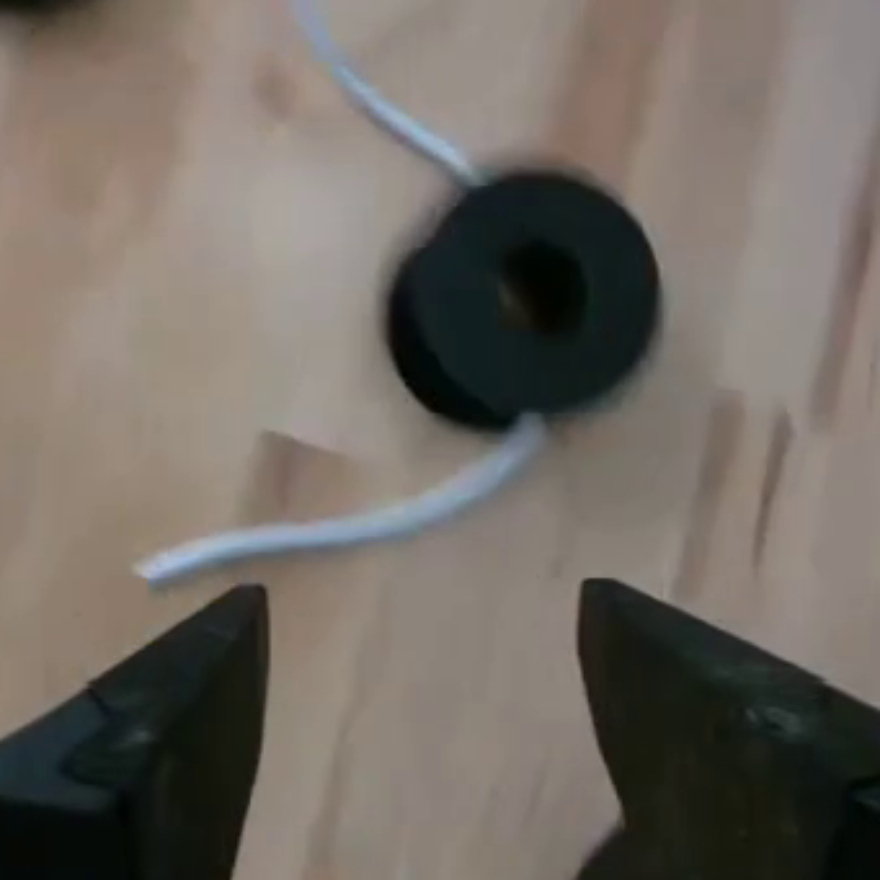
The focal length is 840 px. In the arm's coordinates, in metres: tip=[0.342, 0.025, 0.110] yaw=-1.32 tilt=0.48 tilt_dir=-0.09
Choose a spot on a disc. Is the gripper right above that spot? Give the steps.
Disc: at (520, 298)
Spot straight below the gripper: (298, 586)
Gap right in the image: about 0.054 m
Gap up in the image: about 0.075 m
Image right, in the arm's axes = (cos(yaw), sin(yaw)) = (cos(-1.32), sin(-1.32)) = (0.248, -0.969)
Image up, in the arm's axes = (-sin(yaw), cos(yaw)) = (0.969, 0.248)
Move = gap right * image right + gap up * image up = 0.054 * (0.248, -0.969) + 0.075 * (0.969, 0.248) = (0.086, -0.034) m
Target = tip + move = (0.342, 0.025) + (0.086, -0.034) = (0.428, -0.009) m
Length of the move = sqrt(0.086^2 + (-0.034)^2) = 0.092 m
Lined up (within 0.02 m)? 0.092 >= 0.02, so no
